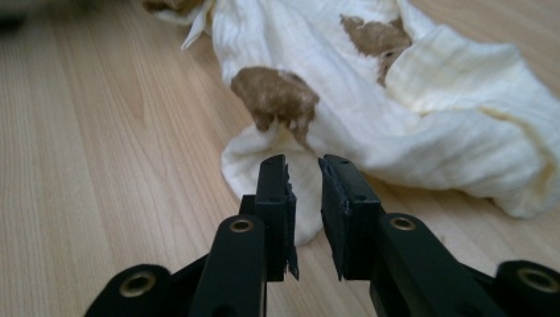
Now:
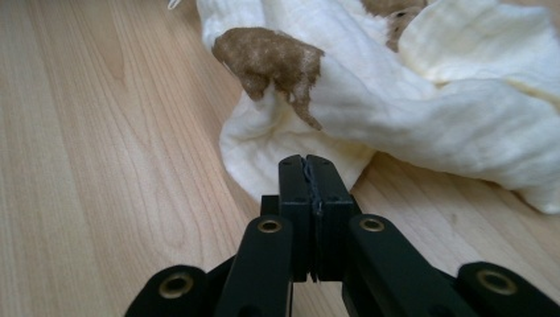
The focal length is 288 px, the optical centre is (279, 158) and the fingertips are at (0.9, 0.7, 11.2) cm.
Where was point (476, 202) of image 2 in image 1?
[452, 212]
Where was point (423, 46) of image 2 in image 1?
[407, 82]
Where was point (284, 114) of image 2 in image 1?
[283, 135]
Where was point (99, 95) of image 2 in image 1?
[121, 133]
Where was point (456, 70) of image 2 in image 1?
[438, 101]
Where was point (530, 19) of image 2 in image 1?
[499, 55]
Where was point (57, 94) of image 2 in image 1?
[85, 132]
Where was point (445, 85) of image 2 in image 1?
[426, 115]
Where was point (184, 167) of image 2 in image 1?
[196, 196]
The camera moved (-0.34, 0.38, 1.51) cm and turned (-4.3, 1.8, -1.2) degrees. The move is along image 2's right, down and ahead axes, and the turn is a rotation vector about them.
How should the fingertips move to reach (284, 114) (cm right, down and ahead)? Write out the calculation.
In image 1: (283, 135)
Lens distortion: small
With the camera's turn undone = (283, 135) rotated by (4.3, -1.8, 1.2) degrees = (275, 113)
Shift in x = 275 - 284 = -9 px, too small to triangulate
Depth ≈ 10.8 cm
Right of the camera = (x - centre x) * depth / focal length = (284 - 279) * 10.8 / 288 = 0.2 cm
Down from the camera = (y - centre y) * depth / focal length = (114 - 158) * 10.8 / 288 = -1.7 cm
Offset = (right, down, depth) - fingertips = (0.2, -1.7, 10.8) - (0.9, 0.7, 11.2) = (-0.7, -2.4, -0.4) cm
Between the fingers? no
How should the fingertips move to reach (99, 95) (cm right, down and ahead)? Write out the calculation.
In image 1: (121, 133)
Lens distortion: small
With the camera's turn undone = (121, 133) rotated by (4.3, -1.8, 1.2) degrees = (108, 107)
Shift in y = 107 - 95 = 12 px
Pixels from centre = 107 - 158 = -51 px
Depth = (focal length * move down - pixels from centre * move ahead) / shift = (288 * 0.38 - (-51) * 1.51) / 12 = (109.44 - (-77.01)) / 12 = 186.45 / 12 = 15.5 cm
Right of the camera = (x - centre x) * depth / focal length = (99 - 279) * 15.5 / 288 = -9.7 cm
Down from the camera = (y - centre y) * depth / focal length = (95 - 158) * 15.5 / 288 = -3.4 cm
Offset = (right, down, depth) - fingertips = (-9.7, -3.4, 15.5) - (0.9, 0.7, 11.2) = (-10.6, -4.1, 4.3) cm
Between the fingers? no
